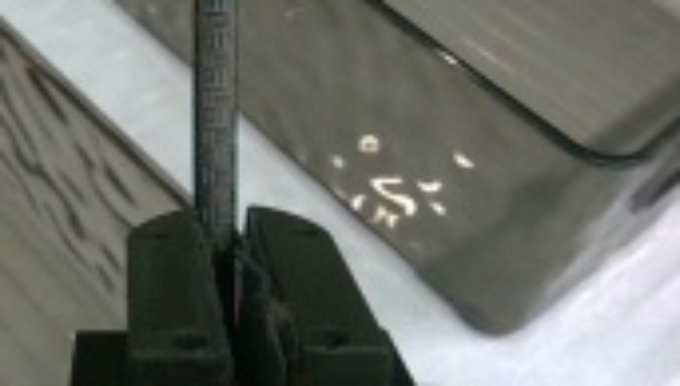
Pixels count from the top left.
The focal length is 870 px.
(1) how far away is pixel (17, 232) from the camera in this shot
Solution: ~0.241 metres
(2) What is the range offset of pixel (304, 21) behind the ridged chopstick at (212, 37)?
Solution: ~0.125 metres
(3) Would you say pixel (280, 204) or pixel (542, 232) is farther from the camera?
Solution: pixel (280, 204)
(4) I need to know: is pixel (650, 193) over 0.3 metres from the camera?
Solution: no
